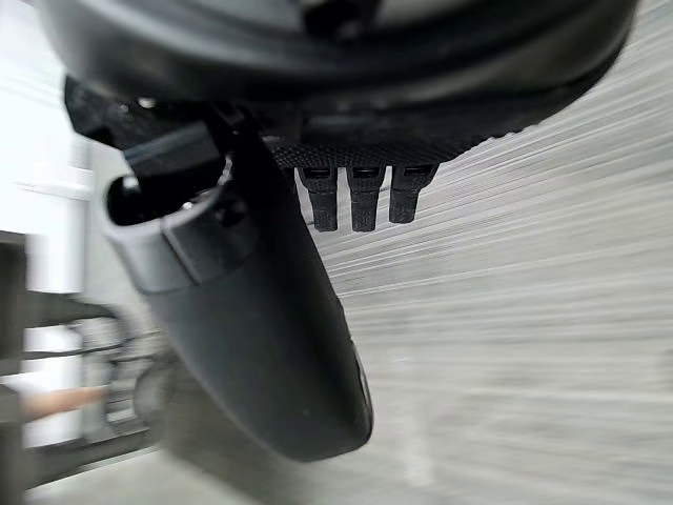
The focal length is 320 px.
[request] Which is the more faraway one, pixel (318,54) or pixel (648,415)? Answer in a sentence.
[reply] Pixel (648,415) lies farther out.
[request] Which is the more faraway one, pixel (516,461) or pixel (598,453)? Answer in a sentence.
[reply] Pixel (516,461) lies farther out.
[request] Which is the more faraway one, pixel (434,256) or pixel (558,424)? Answer in a sentence.
[reply] Pixel (434,256) lies farther out.
[request] Quick one: depth of pixel (13,423)? Answer in a sentence.
[reply] That's 56.5 cm.
[request] Distance, pixel (648,415) to pixel (318,54)? Tell me briefly.
[reply] Approximately 64.4 cm.
[request] I want to know how far pixel (558,424) is from pixel (516,461). Tell me briefly.
[reply] 10.2 cm or so.
